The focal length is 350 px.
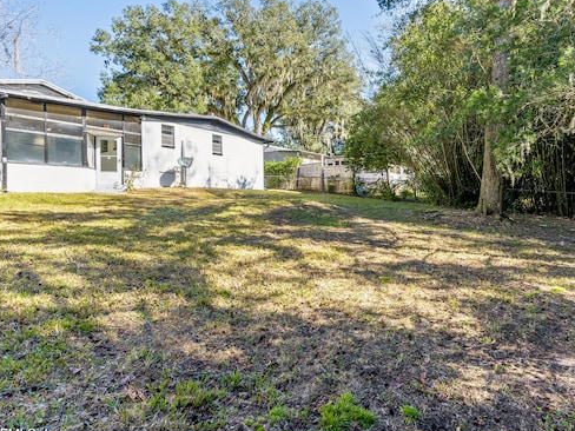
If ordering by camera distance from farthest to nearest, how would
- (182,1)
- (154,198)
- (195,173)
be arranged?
(182,1) > (195,173) > (154,198)

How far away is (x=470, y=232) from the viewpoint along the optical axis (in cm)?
629

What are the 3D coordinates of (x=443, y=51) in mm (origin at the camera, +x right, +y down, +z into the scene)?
(3672, -3863, 7828)

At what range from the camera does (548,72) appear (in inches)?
214

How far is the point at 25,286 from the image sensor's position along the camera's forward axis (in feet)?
10.2

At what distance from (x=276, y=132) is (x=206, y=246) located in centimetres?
2422

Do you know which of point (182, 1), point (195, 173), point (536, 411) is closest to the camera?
point (536, 411)

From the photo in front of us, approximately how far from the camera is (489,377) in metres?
1.95

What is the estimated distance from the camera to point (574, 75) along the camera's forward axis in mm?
5225

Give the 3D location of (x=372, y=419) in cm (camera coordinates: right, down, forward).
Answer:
(41, 97, 167)

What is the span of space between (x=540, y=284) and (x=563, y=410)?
2200mm

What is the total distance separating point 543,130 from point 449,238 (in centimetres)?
302

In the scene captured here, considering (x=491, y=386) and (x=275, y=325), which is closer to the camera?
(x=491, y=386)

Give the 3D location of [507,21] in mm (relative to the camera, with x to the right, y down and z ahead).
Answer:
(3797, -3350, 5668)

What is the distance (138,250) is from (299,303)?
236 cm

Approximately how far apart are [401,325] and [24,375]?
234 centimetres

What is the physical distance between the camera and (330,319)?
2721mm

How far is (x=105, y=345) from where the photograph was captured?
7.61ft

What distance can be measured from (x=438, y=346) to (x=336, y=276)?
153cm

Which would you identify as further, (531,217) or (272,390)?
(531,217)

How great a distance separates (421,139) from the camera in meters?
8.45

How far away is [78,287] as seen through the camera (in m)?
3.14

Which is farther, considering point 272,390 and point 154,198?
point 154,198
